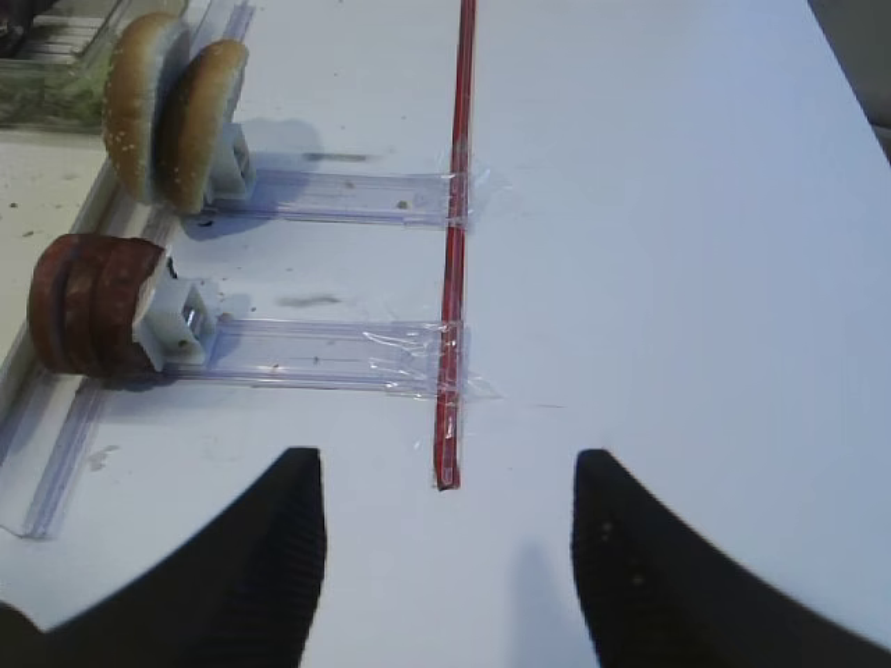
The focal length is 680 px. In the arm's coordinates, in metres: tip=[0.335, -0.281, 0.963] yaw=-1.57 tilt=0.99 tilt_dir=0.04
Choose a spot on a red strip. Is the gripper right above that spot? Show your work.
Red strip: at (453, 285)
Going straight down, the gripper lands at: (470, 658)
Offset right in the image ~ -0.006 m
Offset up in the image ~ 0.179 m
Image right, in the arm's axes = (cos(yaw), sin(yaw)) = (cos(-1.57), sin(-1.57)) = (0.001, -1.000)
Image up, in the arm's axes = (-sin(yaw), cos(yaw)) = (1.000, 0.001)
Move = offset right * image right + offset up * image up = -0.006 * (0.001, -1.000) + 0.179 * (1.000, 0.001) = (0.179, 0.006) m
Goal = tip + move = (0.335, -0.281) + (0.179, 0.006) = (0.514, -0.275) m
Distance to move = sqrt(0.179**2 + 0.006**2) = 0.179 m
Lined up (within 0.02 m)? 0.179 >= 0.02, so no
